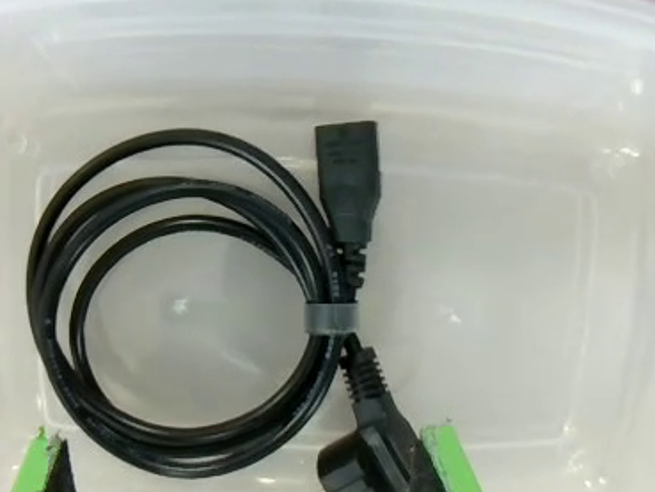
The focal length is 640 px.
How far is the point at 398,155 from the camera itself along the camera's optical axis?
0.26m

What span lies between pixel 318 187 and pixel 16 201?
125 mm

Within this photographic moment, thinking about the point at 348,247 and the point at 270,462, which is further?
the point at 270,462

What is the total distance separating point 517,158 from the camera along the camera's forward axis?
0.26 meters

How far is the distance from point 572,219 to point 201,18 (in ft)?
0.59

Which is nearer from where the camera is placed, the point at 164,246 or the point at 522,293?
the point at 164,246

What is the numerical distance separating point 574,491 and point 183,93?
24.5cm

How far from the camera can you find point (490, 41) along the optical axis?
0.18 meters

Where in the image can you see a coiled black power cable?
(196, 309)

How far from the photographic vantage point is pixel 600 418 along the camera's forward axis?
10.88 inches

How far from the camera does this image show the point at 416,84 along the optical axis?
0.771 ft

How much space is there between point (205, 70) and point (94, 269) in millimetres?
86

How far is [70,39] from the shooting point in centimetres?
17.8

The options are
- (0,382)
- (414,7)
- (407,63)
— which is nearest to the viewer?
(414,7)

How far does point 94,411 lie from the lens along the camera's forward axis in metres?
0.23

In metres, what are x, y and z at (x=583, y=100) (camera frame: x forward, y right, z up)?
(0.231, 0.099, 0.056)

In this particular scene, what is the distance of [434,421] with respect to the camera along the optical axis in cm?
27.6

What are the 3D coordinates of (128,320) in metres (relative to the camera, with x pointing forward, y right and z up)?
(0.255, -0.081, -0.030)
